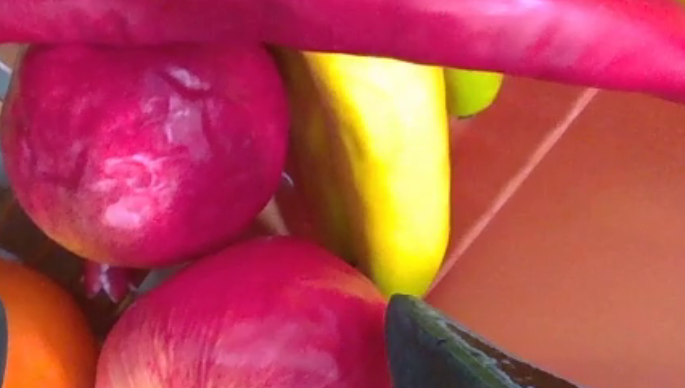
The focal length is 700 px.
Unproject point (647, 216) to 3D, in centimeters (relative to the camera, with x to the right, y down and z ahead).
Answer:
(6.9, 0.5, 17.6)

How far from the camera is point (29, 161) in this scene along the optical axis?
138 mm

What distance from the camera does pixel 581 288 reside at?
179 millimetres

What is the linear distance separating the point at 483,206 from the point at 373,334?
0.08 m

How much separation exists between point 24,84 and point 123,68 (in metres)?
0.02

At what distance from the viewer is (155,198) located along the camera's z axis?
14.0cm

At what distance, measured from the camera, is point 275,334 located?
140mm

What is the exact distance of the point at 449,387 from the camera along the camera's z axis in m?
0.12

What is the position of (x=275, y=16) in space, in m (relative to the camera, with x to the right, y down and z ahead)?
(-0.012, -0.031, 0.123)

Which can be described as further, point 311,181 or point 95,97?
point 311,181

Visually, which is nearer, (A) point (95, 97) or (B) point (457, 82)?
(A) point (95, 97)

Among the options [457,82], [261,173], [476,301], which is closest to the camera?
[261,173]

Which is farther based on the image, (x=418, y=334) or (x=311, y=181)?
(x=311, y=181)

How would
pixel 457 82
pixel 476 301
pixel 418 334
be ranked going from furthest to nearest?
pixel 476 301, pixel 457 82, pixel 418 334

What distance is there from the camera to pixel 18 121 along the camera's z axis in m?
0.14

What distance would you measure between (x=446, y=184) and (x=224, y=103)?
0.191ft

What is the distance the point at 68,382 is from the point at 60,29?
0.09 metres

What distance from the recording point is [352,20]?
12.2 centimetres

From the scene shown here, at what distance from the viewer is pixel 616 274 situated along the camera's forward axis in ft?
0.57

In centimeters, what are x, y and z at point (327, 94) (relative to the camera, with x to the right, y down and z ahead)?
(-0.4, -2.1, 15.2)

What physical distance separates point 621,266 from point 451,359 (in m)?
0.08

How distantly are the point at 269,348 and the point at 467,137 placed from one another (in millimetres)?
101

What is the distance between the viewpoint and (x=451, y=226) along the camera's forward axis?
0.21 m
